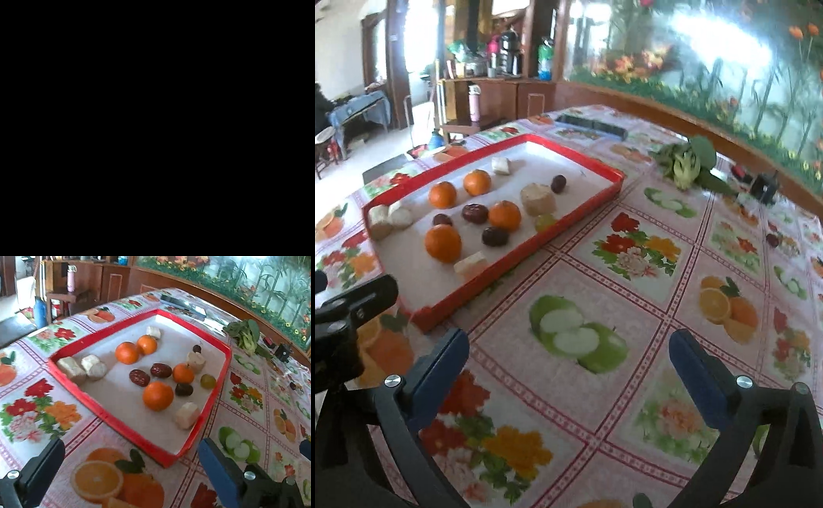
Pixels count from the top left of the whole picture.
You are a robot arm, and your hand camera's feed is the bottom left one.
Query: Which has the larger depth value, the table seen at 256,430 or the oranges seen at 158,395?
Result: the table
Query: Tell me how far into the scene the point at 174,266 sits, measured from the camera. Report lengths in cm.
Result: roughly 116.5 centimeters
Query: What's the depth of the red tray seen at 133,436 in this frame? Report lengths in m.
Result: roughly 0.153 meters
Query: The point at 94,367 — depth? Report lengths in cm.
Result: roughly 20.0 centimeters
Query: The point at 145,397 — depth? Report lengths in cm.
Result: roughly 19.6 centimeters
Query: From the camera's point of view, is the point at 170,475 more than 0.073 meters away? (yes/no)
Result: yes
